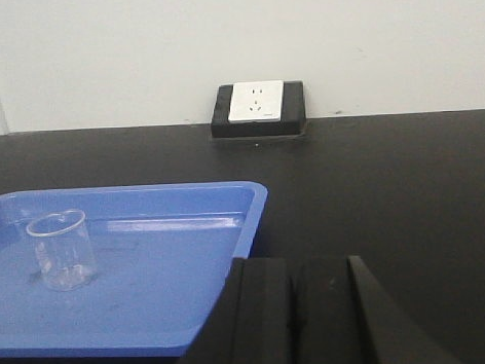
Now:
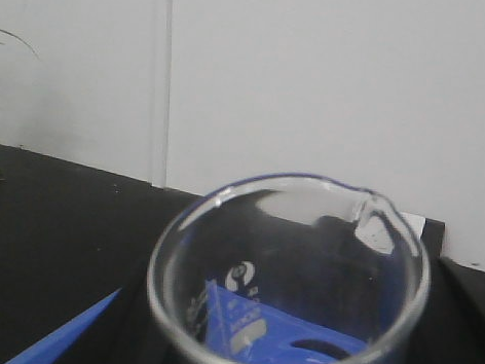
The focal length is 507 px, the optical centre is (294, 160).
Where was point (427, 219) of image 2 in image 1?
[285, 82]
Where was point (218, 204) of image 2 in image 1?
moved
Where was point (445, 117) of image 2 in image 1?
out of view
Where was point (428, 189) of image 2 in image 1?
[278, 52]
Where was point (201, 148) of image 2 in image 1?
[35, 78]
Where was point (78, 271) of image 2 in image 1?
out of view
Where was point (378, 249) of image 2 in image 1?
moved
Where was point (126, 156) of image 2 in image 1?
out of view
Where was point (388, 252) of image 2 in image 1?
moved
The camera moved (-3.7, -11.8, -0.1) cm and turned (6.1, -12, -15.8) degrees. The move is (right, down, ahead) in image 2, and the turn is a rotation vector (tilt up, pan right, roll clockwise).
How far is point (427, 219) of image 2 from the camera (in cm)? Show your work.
In image 1: (285, 82)
Lens distortion: small
With the camera's turn undone = (285, 82) rotated by (-6.1, 12, 15.8) degrees = (405, 150)
Shift in y = 150 - 219 = -69 px
Pixels from centre = 150 - 160 = -10 px
Depth = (focal length * move down - pixels from centre * move ahead) / shift = (507 * (-11.8) - (-10) * (-0.1)) / (-69) = (-5982.6 - 1) / (-69) = -5983.6 / (-69) = 86.7 cm
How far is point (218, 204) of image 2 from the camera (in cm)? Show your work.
In image 1: it moved, so can't triangulate
Depth ≈ 11.5 cm
